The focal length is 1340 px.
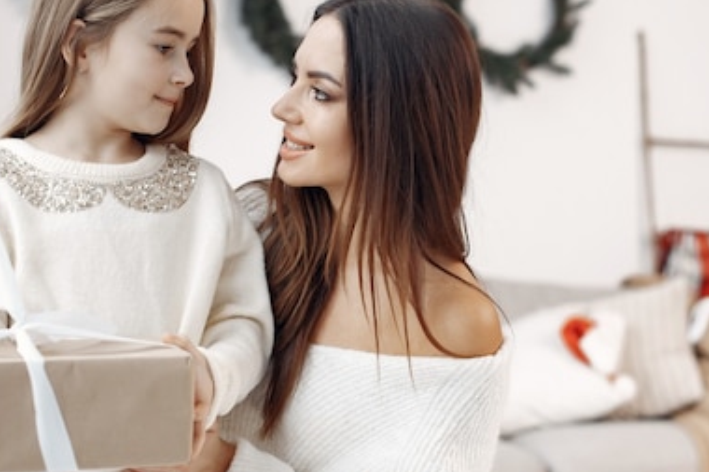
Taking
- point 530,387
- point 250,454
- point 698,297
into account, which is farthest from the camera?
point 698,297

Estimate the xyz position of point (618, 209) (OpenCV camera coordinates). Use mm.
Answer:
(963, -96, 4835)

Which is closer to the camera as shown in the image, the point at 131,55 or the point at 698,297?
the point at 131,55

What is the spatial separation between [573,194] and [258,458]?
354cm

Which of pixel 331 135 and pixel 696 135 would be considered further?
pixel 696 135

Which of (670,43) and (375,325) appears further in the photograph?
(670,43)

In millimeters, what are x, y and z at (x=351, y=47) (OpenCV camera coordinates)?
(-3, -197, 1407)

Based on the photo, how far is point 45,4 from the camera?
1.42 m

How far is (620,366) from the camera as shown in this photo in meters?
3.83

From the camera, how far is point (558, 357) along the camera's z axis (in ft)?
12.4

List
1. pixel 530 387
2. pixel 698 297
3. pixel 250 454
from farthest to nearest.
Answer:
pixel 698 297
pixel 530 387
pixel 250 454

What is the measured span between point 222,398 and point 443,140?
0.37 meters

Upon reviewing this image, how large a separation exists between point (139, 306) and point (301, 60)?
0.32 meters

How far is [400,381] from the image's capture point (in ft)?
4.66

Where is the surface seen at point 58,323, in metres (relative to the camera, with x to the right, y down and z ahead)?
(-0.25, 0.08, 1.17)

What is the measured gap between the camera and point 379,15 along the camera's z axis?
1.40m

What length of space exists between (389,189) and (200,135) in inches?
116

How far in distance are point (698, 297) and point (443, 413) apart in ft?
11.5

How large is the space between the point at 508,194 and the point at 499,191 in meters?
0.04

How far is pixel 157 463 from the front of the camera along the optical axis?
1.12m

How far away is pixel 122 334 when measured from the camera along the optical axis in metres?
1.35

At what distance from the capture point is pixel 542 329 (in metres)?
3.93

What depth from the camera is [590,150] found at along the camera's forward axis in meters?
4.78
